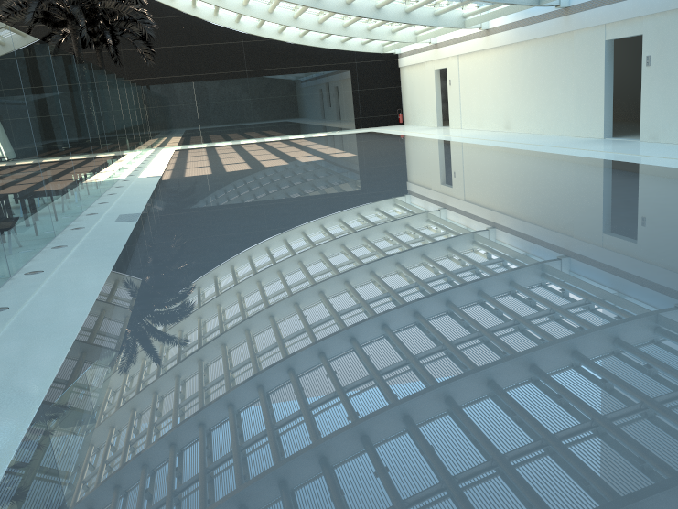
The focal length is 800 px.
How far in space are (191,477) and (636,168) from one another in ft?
38.9

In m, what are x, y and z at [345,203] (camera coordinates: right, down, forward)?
(0.10, -0.75, 12.47)

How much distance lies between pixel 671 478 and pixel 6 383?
396 cm

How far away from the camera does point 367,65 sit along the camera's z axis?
3958 cm

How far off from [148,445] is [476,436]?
1593mm

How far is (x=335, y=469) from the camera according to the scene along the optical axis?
11.1ft

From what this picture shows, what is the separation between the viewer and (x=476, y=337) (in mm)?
5088

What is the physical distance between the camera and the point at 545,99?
23.5 meters

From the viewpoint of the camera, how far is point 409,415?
3.91 meters

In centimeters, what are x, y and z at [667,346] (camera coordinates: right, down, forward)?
(192, 53, 454)

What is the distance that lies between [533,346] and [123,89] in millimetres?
24094

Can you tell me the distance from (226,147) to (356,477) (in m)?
31.1

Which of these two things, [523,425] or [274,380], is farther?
[274,380]

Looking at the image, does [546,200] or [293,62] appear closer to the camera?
[546,200]

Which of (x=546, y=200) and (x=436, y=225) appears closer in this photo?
(x=436, y=225)

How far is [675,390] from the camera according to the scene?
12.7ft

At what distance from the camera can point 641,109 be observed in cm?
1830

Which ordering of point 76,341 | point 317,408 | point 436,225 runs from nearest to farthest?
point 317,408, point 76,341, point 436,225

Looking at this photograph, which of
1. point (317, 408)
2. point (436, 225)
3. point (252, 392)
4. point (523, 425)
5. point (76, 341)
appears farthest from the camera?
point (436, 225)

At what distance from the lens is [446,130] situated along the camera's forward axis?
31223mm

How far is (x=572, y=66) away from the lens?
2168 cm

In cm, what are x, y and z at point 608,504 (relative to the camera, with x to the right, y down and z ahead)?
(101, 93, 284)

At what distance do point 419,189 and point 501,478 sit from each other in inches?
416
